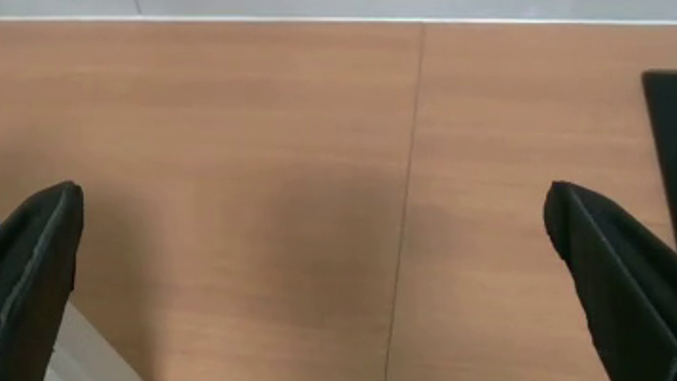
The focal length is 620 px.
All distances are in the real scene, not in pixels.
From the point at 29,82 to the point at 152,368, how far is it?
1.316ft

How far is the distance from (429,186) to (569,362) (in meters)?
0.175

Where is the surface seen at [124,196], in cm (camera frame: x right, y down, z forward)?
(-19.3, 0.5, 53.9)

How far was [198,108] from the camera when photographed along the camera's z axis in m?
0.608

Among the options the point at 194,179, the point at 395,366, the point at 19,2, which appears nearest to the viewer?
the point at 395,366

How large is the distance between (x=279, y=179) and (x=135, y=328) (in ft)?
0.579

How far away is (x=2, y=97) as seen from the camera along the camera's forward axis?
25.53 inches

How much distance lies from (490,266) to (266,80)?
29.5 cm

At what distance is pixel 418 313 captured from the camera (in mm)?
449

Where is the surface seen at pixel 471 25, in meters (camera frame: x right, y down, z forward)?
(0.133, -0.168, 0.658)

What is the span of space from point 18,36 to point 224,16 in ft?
0.877

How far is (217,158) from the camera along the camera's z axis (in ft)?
1.844

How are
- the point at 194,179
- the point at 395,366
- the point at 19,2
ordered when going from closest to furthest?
the point at 395,366 → the point at 194,179 → the point at 19,2

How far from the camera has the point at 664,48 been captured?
2.021ft

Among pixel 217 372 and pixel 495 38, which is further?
pixel 495 38

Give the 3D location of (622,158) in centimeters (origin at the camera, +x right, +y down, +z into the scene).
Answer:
(22.8, -2.6, 53.1)

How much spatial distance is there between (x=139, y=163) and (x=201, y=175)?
0.216 ft

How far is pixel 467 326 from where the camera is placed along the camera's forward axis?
0.439m

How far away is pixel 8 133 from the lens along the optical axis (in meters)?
0.608

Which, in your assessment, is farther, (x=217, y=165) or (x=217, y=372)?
(x=217, y=165)

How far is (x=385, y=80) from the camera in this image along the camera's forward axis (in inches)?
24.23

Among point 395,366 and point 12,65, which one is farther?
point 12,65

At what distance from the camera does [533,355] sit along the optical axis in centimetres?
42.3
